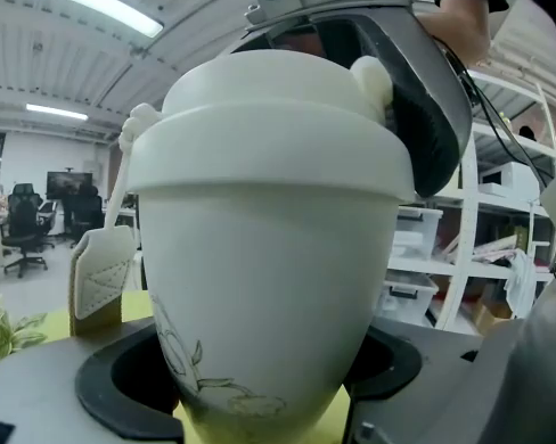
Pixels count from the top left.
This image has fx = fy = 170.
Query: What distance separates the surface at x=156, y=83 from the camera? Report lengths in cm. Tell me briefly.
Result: Estimated at 200 cm.
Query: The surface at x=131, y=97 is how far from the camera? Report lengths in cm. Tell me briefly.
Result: Approximately 213 cm.
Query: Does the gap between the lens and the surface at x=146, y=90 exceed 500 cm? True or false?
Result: false
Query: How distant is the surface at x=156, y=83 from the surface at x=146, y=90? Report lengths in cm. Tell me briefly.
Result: Looks like 31 cm.
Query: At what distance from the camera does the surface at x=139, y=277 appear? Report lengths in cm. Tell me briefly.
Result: About 111 cm from the camera.
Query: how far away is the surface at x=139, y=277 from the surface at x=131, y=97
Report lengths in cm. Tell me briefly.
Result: Estimated: 339 cm.
